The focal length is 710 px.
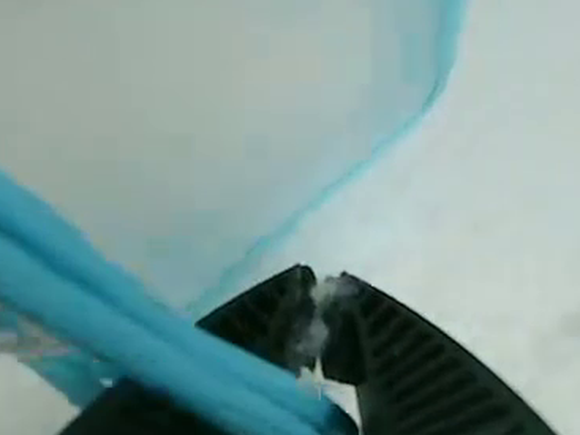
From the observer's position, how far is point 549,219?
0.268m

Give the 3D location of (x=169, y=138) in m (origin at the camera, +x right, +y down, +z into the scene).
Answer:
(-0.046, -0.031, 0.282)

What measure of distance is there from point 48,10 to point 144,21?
4.0 centimetres

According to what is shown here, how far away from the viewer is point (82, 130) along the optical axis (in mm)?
282

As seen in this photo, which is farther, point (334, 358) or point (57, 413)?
point (57, 413)

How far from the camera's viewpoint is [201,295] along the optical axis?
244mm

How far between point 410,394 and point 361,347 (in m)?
0.017

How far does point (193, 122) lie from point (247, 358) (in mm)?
195

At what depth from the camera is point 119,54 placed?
0.305m

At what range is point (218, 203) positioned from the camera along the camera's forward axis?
266 millimetres

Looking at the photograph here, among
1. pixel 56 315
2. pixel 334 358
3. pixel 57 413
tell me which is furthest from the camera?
pixel 57 413

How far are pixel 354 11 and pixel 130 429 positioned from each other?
26.7 centimetres

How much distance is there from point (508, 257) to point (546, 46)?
0.119 m

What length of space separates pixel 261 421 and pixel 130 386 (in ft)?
0.063

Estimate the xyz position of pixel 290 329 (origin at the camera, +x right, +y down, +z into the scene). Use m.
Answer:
(0.000, 0.019, 0.120)

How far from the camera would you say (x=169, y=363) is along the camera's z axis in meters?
0.096

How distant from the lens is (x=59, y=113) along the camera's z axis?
28.6 centimetres

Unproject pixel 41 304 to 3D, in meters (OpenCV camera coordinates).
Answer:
(-0.030, 0.010, 0.091)

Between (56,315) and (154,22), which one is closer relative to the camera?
(56,315)

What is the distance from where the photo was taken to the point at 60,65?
0.299 m

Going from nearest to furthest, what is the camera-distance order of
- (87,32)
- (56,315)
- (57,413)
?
(56,315) → (57,413) → (87,32)

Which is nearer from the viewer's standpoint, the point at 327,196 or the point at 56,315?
the point at 56,315

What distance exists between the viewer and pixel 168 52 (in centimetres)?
30.7
